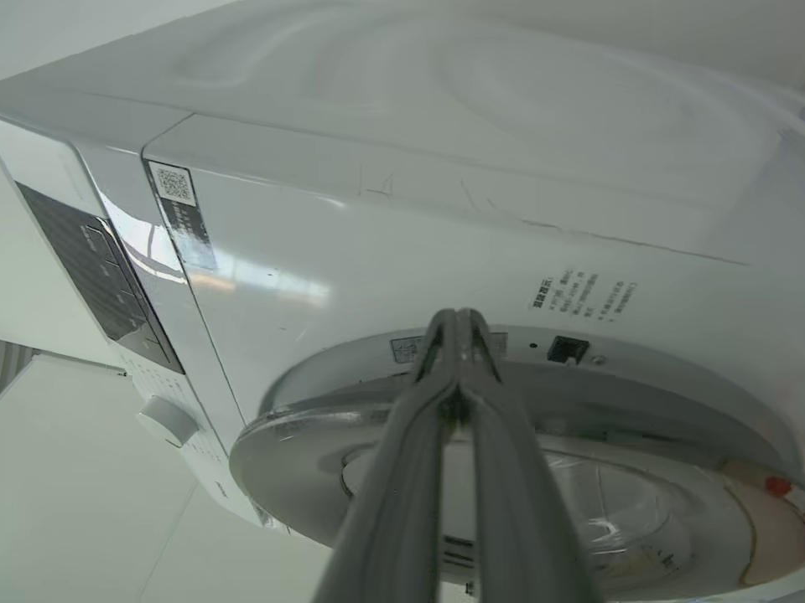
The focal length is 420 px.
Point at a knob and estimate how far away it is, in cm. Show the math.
Position in the image: (164, 420)
Edge pixels: (147, 402), (189, 438)
Size in the image = √((189 − 147)² + (438 − 402)²) = 55 px
Physical size ≈ 5.1 cm
Depth = focal length × physical size / size in the image = 420 × 5.1 / 55 = 38.9 cm
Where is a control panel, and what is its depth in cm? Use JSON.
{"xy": [97, 269], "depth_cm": 26.1}
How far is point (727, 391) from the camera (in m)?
0.246
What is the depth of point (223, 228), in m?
0.214
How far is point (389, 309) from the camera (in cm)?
23.6
